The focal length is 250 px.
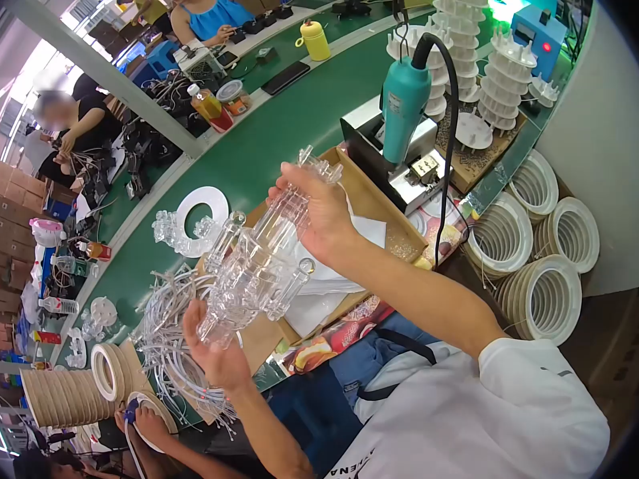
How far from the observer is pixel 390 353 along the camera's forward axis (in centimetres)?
54.0

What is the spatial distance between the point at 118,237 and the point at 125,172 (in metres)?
0.323

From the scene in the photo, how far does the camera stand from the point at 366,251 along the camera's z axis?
0.882 feet

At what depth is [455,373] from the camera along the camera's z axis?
0.340 meters

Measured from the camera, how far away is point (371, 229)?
0.458 m

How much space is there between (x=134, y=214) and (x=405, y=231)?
2.682ft

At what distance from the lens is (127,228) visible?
2.156 feet

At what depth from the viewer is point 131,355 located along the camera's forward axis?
0.553 metres

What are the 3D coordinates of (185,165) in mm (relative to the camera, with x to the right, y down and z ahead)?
(-409, -231, 658)

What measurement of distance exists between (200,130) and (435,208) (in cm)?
71.7

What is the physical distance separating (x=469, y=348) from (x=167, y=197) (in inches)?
32.61

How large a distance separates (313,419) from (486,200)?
1.070 m

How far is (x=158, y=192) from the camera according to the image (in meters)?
0.655

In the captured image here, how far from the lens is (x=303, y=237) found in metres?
0.295

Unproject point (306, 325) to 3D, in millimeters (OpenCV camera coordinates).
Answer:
(-23, 163, 447)

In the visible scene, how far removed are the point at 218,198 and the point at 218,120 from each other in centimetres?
25.0

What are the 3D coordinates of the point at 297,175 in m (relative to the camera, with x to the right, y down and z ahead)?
(-0.023, -0.069, 0.256)

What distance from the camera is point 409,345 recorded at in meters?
0.456
